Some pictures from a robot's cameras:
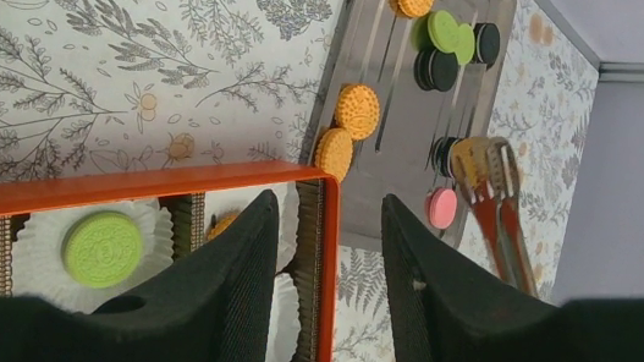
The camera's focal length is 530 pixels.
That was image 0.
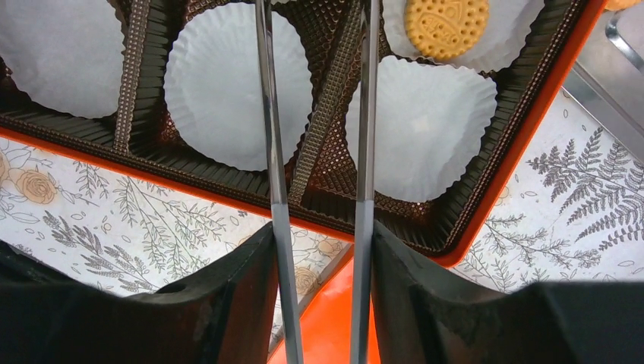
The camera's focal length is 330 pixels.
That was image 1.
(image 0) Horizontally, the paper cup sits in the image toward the left.
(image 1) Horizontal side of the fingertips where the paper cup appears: right
